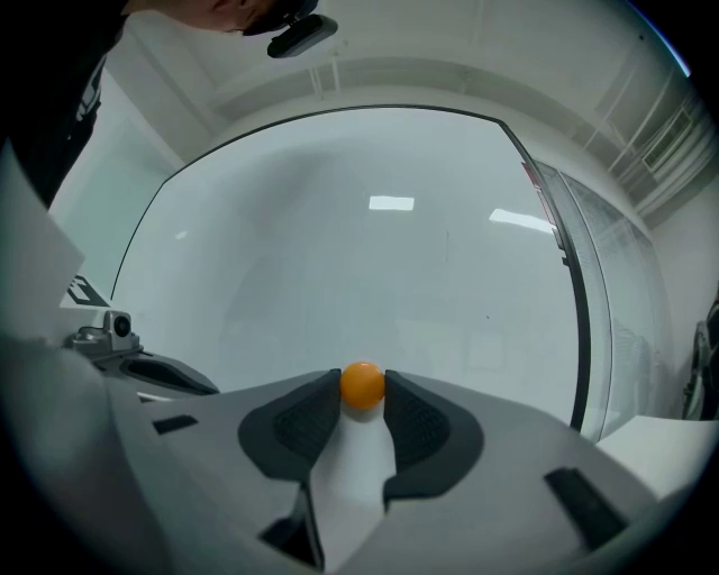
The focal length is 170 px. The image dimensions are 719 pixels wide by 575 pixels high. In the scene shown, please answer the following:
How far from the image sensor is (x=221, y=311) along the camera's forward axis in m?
0.148

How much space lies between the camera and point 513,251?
0.153 m

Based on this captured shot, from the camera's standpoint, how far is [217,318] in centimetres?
14.5

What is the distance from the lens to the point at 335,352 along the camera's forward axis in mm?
133

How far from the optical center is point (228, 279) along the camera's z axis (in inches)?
6.31

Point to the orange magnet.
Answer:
(363, 384)

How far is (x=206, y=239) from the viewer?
0.182m

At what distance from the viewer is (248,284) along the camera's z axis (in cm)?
15.6
